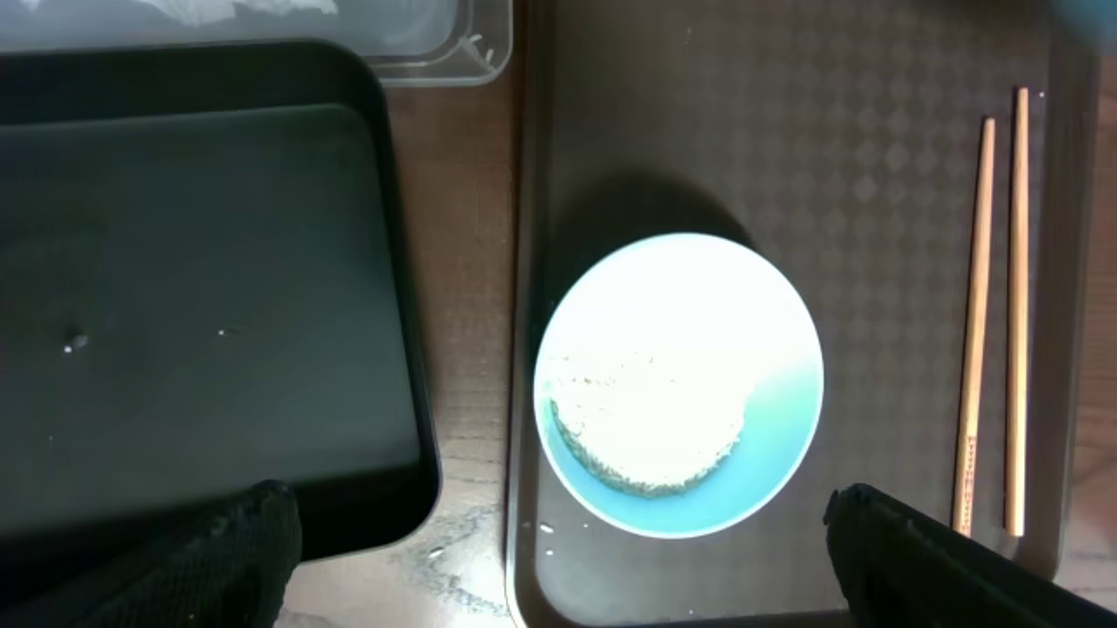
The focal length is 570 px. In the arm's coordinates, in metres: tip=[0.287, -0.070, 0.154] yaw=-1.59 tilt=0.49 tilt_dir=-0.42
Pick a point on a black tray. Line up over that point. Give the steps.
Black tray: at (765, 122)
Where the gripper would land: (485, 385)
Offset right in the picture ≈ 0.134 m
Offset up in the picture ≈ 0.128 m
Picture right, in the arm's axes = (cos(yaw), sin(yaw)) = (cos(-1.59), sin(-1.59)) = (-0.019, -1.000)
Picture up, in the arm's axes = (-sin(yaw), cos(yaw)) = (1.000, -0.019)
Move = offset right × picture right + offset up × picture up = 0.134 × (-0.019, -1.000) + 0.128 × (1.000, -0.019) = (0.125, -0.136) m
Target = tip + move = (0.287, -0.070) + (0.125, -0.136) = (0.412, -0.206) m
Distance to move = √(0.125² + (-0.136)²) = 0.185 m
Lined up already (within 0.02 m)? 0.185 ≥ 0.02, so no
